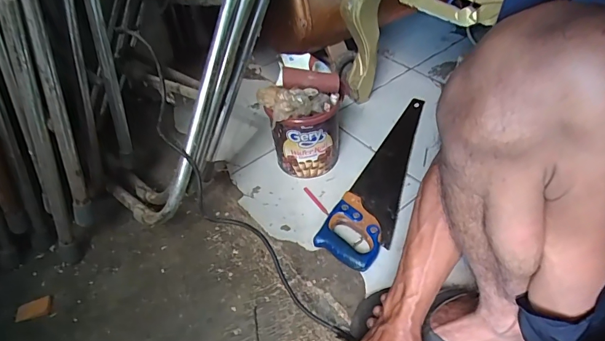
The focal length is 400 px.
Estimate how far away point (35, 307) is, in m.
0.644
